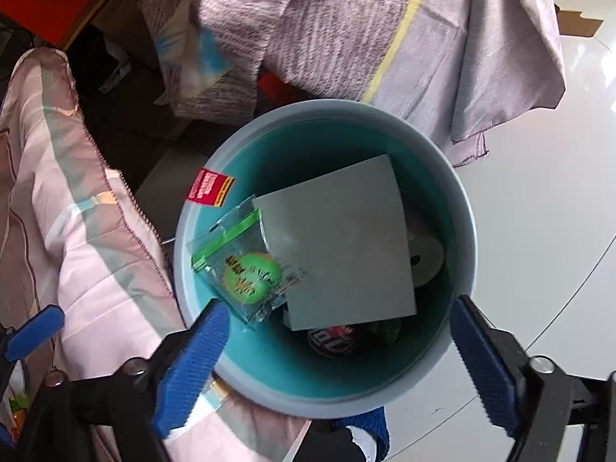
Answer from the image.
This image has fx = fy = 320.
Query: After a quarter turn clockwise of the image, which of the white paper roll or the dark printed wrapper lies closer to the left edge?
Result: the dark printed wrapper
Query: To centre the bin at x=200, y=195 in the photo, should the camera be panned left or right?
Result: left
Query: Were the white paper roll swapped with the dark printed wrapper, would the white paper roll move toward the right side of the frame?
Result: no
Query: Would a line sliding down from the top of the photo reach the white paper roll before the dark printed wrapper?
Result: yes
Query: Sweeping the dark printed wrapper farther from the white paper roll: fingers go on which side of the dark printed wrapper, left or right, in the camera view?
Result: right
